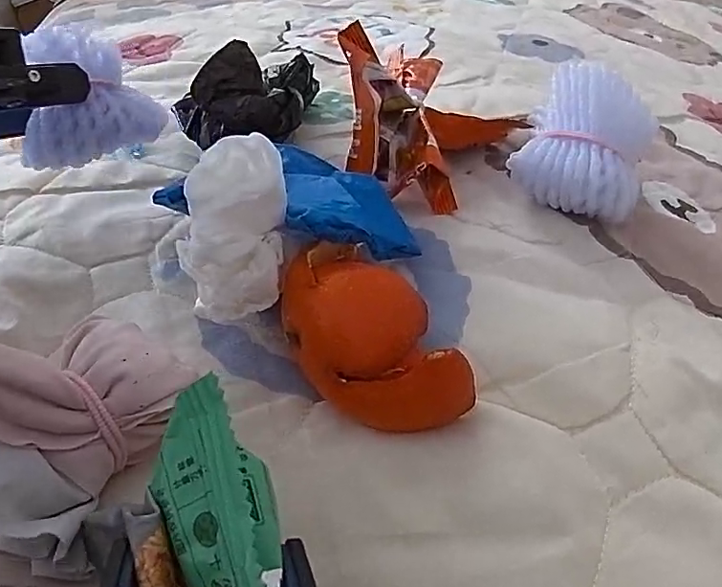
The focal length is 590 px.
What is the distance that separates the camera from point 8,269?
0.231 meters

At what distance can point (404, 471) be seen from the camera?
0.160m

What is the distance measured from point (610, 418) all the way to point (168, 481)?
5.44 inches

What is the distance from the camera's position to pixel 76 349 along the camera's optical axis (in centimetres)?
15.0

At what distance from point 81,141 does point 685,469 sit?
26.1 centimetres

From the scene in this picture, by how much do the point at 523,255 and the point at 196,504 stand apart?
0.180 meters

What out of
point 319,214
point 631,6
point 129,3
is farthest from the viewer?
point 129,3

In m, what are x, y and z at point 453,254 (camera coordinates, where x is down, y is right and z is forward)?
(-0.017, 0.038, 0.239)

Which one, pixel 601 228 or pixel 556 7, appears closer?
pixel 601 228

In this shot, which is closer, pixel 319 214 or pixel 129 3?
pixel 319 214

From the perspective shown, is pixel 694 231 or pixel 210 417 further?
pixel 694 231

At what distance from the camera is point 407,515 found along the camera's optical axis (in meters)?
0.149

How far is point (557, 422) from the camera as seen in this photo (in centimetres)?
17.5

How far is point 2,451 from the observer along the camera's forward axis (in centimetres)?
12.3

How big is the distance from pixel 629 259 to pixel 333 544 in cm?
18.3

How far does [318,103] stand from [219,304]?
0.248 metres

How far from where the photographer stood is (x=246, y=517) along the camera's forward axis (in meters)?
0.100

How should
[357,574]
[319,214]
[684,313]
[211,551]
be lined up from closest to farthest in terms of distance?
[211,551] < [357,574] < [319,214] < [684,313]

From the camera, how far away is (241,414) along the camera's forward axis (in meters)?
0.175

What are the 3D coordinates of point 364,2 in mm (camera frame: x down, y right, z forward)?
(-353, 24, 656)

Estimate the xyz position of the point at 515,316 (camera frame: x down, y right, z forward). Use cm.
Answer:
(0.7, 5.7, 21.1)

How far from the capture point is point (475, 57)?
0.462m

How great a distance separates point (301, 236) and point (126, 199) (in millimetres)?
137
